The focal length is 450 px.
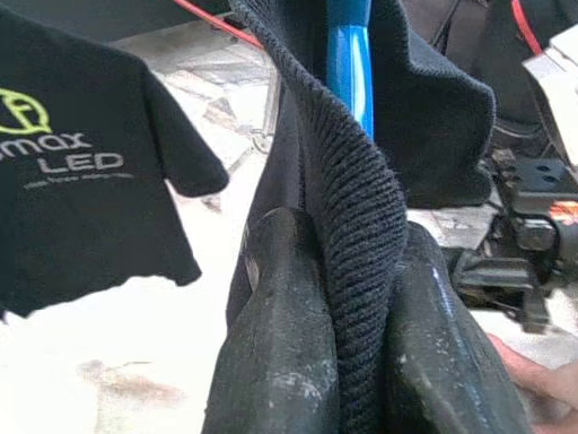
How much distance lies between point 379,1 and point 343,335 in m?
0.079

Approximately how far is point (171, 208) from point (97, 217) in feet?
0.324

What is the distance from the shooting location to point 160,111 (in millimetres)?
505

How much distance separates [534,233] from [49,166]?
53.1 centimetres

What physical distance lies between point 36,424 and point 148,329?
0.858ft

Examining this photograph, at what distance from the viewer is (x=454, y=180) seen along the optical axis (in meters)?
0.146

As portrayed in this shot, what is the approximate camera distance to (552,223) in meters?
0.188

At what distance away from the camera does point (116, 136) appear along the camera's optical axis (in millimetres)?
520

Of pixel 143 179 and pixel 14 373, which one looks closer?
pixel 143 179

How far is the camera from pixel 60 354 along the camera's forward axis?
0.933 metres

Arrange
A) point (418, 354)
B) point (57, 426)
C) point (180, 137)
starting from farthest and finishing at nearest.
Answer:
point (57, 426), point (180, 137), point (418, 354)

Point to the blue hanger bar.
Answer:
(349, 16)

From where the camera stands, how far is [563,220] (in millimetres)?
186

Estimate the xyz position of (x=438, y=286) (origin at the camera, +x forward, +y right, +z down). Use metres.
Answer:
(0.065, 0.022, 0.010)

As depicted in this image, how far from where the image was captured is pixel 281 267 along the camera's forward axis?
0.222ft

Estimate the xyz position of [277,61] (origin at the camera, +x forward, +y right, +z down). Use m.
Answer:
(0.073, -0.002, -0.025)

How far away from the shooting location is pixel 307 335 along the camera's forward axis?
2.28 inches

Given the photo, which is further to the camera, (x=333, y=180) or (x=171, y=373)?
(x=171, y=373)

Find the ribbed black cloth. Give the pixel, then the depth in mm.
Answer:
[356, 173], 64 mm
